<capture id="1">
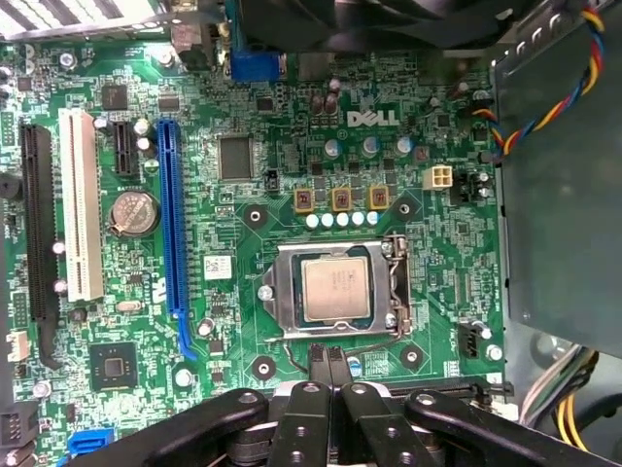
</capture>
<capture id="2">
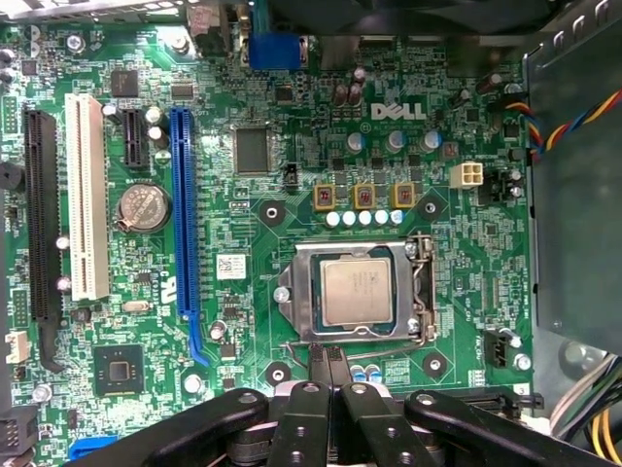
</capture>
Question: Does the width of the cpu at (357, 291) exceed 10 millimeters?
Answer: yes

